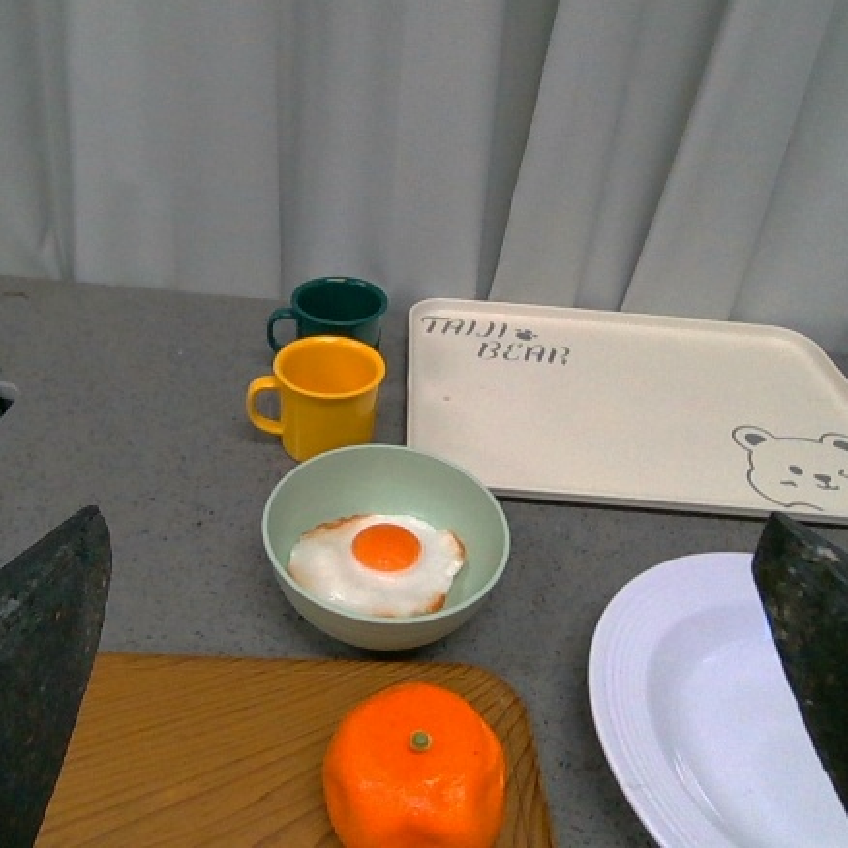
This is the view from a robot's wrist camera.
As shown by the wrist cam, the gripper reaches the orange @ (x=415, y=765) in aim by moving down.
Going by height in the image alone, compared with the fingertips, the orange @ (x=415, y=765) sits lower.
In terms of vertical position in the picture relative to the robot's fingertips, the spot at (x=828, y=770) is further down.
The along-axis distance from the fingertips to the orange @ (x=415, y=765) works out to 0.105 m.
